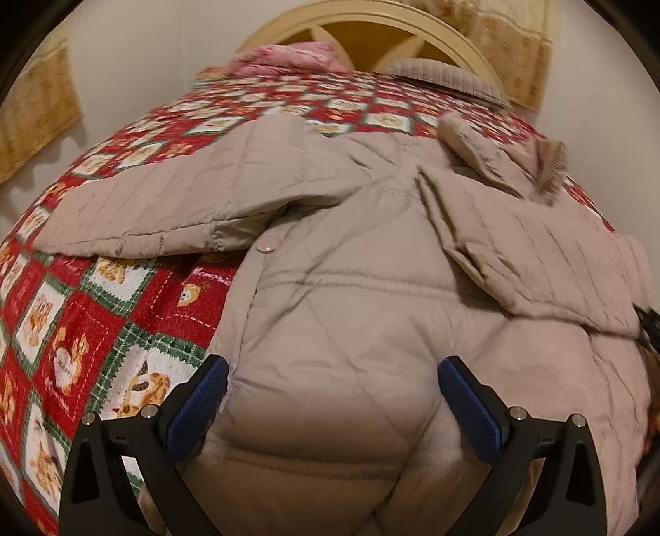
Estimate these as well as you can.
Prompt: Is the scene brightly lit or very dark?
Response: Brightly lit.

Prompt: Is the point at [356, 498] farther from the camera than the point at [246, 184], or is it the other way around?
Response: point at [246, 184]

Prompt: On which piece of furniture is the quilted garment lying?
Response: On the bed.

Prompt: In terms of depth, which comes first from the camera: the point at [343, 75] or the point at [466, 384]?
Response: point at [466, 384]

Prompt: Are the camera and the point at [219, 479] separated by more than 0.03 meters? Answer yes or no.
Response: Yes

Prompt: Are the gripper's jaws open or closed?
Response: Open.

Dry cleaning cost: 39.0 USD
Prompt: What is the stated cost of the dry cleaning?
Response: The stated cost of the dry cleaning is 39.0 USD.

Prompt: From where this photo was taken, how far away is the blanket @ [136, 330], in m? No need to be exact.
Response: 0.12

